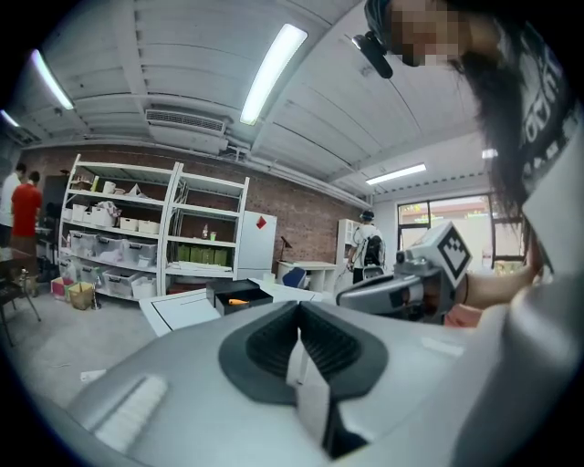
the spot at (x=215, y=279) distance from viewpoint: 208.0 cm
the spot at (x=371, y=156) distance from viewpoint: 226.7 cm
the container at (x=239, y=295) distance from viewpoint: 61.5 cm
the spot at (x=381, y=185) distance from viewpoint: 338.1 cm
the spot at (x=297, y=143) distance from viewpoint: 224.8 cm
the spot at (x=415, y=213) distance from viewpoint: 324.5 cm
